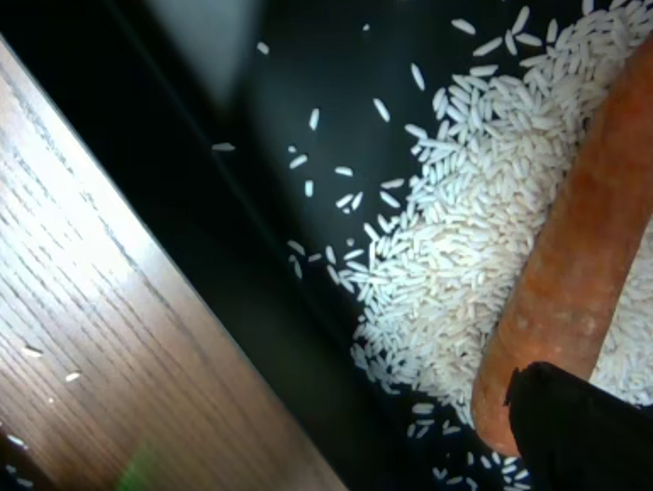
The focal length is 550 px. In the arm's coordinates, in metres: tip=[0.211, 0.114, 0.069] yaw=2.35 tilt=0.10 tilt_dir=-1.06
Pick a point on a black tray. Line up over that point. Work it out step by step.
Black tray: pixel (158, 82)
Going straight down, the gripper lands at: (269, 206)
Offset right in the image ~ -0.031 m
Offset up in the image ~ 0.037 m
Image right, in the arm's axes = (cos(yaw), sin(yaw)) = (cos(2.35), sin(2.35)) = (-0.703, 0.711)
Image up, in the arm's axes = (-sin(yaw), cos(yaw)) = (-0.711, -0.703)
Move = offset right * image right + offset up * image up = -0.031 * (-0.703, 0.711) + 0.037 * (-0.711, -0.703) = (-0.005, -0.048) m
Target = tip + move = (0.211, 0.114) + (-0.005, -0.048) = (0.206, 0.066) m
Distance to move = sqrt((-0.005)**2 + (-0.048)**2) = 0.048 m
Already lined up (within 0.02 m)? 0.048 >= 0.02, so no
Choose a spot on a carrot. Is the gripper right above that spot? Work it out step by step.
Carrot: pixel (591, 235)
Going straight down, the gripper lands at: (269, 206)
Offset right in the image ~ 0.081 m
Offset up in the image ~ 0.007 m (as if seen from straight overhead; perspective puts the point's pixel below the landing spot)
Image right, in the arm's axes = (cos(yaw), sin(yaw)) = (cos(2.35), sin(2.35)) = (-0.703, 0.711)
Image up, in the arm's axes = (-sin(yaw), cos(yaw)) = (-0.711, -0.703)
Move = offset right * image right + offset up * image up = 0.081 * (-0.703, 0.711) + 0.007 * (-0.711, -0.703) = (-0.062, 0.053) m
Target = tip + move = (0.211, 0.114) + (-0.062, 0.053) = (0.149, 0.167) m
Distance to move = sqrt((-0.062)**2 + 0.053**2) = 0.082 m
Lined up (within 0.02 m)? 0.082 >= 0.02, so no
